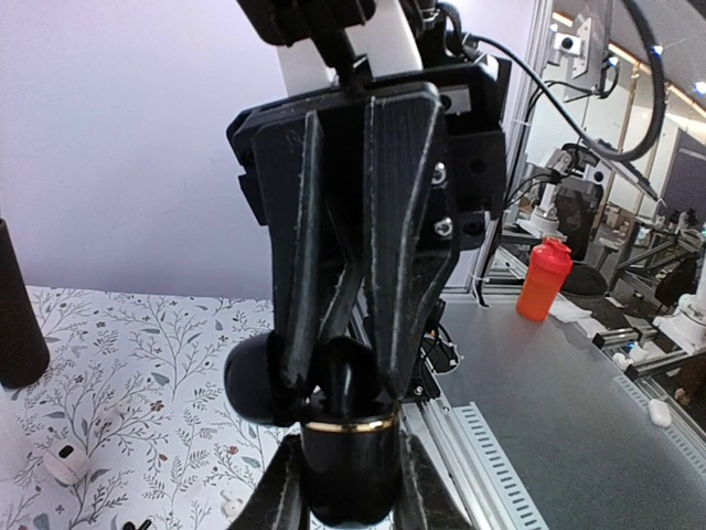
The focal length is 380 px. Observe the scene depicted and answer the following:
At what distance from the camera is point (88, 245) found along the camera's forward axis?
598mm

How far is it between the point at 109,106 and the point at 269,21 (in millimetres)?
597

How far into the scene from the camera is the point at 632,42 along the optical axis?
2.945m

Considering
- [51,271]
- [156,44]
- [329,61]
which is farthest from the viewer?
[51,271]

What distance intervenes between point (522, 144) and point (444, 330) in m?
0.391

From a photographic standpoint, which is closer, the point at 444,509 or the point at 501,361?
the point at 444,509

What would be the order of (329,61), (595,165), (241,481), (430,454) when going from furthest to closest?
(595,165) > (430,454) > (241,481) > (329,61)

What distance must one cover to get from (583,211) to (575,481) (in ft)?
7.206

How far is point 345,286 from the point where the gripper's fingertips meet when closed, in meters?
0.045

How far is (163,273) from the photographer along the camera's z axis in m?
0.655

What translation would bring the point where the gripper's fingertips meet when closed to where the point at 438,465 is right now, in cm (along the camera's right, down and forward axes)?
(10.4, 18.9, 29.6)

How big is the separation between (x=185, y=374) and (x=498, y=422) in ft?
1.415

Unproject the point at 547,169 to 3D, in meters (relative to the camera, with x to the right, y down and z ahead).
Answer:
(0.413, -0.189, 0.697)

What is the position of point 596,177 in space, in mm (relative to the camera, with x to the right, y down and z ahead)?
(540, -181, 691)

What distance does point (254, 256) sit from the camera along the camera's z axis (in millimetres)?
680

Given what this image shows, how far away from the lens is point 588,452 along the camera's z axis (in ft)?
1.339

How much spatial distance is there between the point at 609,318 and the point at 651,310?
0.645m

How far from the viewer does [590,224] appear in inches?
81.80

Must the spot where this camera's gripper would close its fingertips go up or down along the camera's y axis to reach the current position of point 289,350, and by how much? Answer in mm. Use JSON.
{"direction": "up", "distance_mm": 32}

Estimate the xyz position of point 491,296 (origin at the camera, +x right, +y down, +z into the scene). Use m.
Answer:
(0.320, 0.082, 0.808)

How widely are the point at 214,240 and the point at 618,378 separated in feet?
2.634

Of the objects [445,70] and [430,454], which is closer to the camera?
[445,70]

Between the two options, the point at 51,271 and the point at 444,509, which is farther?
the point at 51,271

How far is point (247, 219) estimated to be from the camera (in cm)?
64.6

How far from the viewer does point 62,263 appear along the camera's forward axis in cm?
59.9

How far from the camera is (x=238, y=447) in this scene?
14.76 inches

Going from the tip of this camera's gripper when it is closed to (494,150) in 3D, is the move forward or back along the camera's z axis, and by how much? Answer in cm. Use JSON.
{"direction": "forward", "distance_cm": 2.8}
